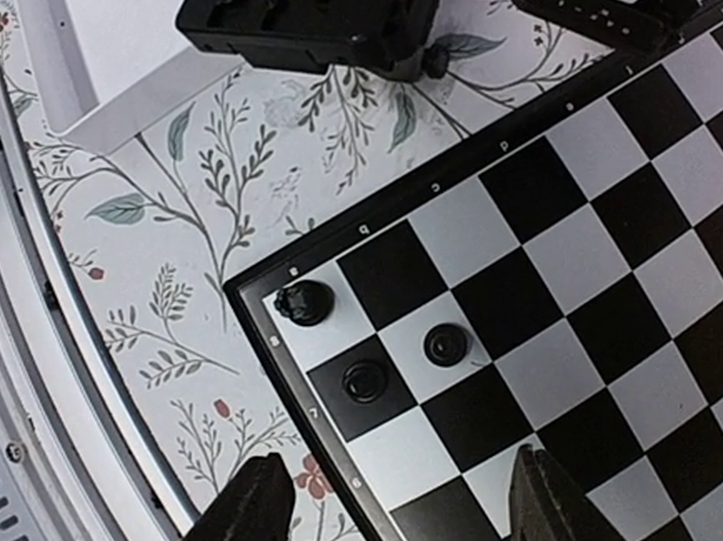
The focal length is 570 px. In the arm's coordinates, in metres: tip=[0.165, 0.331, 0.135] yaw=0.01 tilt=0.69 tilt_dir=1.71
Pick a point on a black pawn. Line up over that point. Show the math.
Black pawn: at (307, 302)
Where the gripper would land: (427, 402)
Error right in the picture ≈ -0.043 m
Error up in the picture ≈ 0.038 m
Picture right, in the arm's axes = (cos(yaw), sin(yaw)) = (cos(0.01), sin(0.01)) = (1.000, 0.010)
Picture up, in the arm's axes = (-sin(yaw), cos(yaw)) = (-0.010, 1.000)
Move = error right × picture right + error up × picture up = -0.043 × (1.000, 0.010) + 0.038 × (-0.010, 1.000) = (-0.043, 0.038) m
Target = tip + move = (0.165, 0.331) + (-0.043, 0.038) = (0.122, 0.369) m
Length of the move = √((-0.043)² + 0.038²) = 0.057 m
Lined up before the move (within 0.02 m)? 0.057 ≥ 0.02, so no
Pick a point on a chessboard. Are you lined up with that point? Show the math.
Chessboard: at (650, 283)
Where the gripper would land: (427, 402)
Error right in the picture ≈ 0.087 m
Error up in the picture ≈ 0.039 m
Picture right, in the arm's axes = (cos(yaw), sin(yaw)) = (cos(0.01), sin(0.01)) = (1.000, 0.010)
Picture up, in the arm's axes = (-sin(yaw), cos(yaw)) = (-0.010, 1.000)
Move = error right × picture right + error up × picture up = 0.087 × (1.000, 0.010) + 0.039 × (-0.010, 1.000) = (0.087, 0.040) m
Target = tip + move = (0.165, 0.331) + (0.087, 0.040) = (0.252, 0.371) m
Length of the move = √(0.087² + 0.040²) = 0.096 m
Lined up (within 0.02 m)? 0.096 ≥ 0.02, so no
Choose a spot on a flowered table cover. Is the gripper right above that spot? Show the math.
Flowered table cover: at (274, 152)
Where the gripper would land: (427, 402)
Error right in the picture ≈ -0.064 m
Error up in the picture ≈ 0.104 m
Picture right, in the arm's axes = (cos(yaw), sin(yaw)) = (cos(0.01), sin(0.01)) = (1.000, 0.010)
Picture up, in the arm's axes = (-sin(yaw), cos(yaw)) = (-0.010, 1.000)
Move = error right × picture right + error up × picture up = -0.064 × (1.000, 0.010) + 0.104 × (-0.010, 1.000) = (-0.065, 0.103) m
Target = tip + move = (0.165, 0.331) + (-0.065, 0.103) = (0.100, 0.434) m
Length of the move = √((-0.065)² + 0.103²) = 0.122 m
Lined up (within 0.02 m)? 0.122 ≥ 0.02, so no
